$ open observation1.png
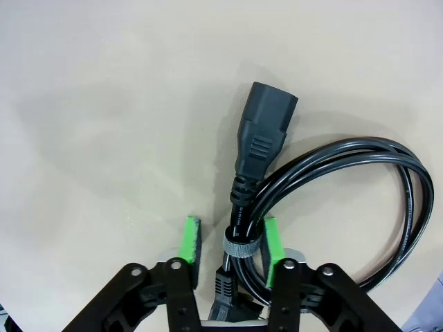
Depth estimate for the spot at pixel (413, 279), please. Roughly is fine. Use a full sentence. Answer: The spot at pixel (413, 279) is at a depth of 18 cm.
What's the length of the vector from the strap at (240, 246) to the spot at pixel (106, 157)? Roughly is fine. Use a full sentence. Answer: The real-world distance between the strap at (240, 246) and the spot at pixel (106, 157) is approximately 9 cm.
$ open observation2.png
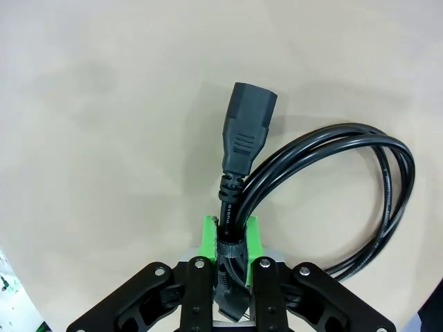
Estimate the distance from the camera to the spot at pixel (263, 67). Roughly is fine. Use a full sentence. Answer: The range from the camera to the spot at pixel (263, 67) is 14 cm.
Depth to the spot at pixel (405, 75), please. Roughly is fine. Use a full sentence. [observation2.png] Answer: From the lens, the spot at pixel (405, 75) is about 13 cm away.
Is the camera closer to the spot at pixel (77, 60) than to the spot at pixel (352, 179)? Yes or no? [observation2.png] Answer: yes
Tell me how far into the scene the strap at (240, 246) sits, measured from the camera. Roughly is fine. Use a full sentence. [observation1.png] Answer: The strap at (240, 246) has a depth from the camera of 14 cm.
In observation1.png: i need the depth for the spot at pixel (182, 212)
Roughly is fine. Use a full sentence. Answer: The distance from the camera to the spot at pixel (182, 212) is 15 cm.
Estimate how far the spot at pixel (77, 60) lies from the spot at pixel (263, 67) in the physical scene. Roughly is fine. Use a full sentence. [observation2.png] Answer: Measured in 3D, the distance from the spot at pixel (263, 67) to the spot at pixel (77, 60) is 13 cm.
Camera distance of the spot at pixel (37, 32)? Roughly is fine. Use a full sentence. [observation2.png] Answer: The distance between the lens and the spot at pixel (37, 32) is 13 cm.
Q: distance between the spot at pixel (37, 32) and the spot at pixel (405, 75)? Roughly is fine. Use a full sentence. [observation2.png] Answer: The segment joining the spot at pixel (37, 32) and the spot at pixel (405, 75) has a length of 27 cm.
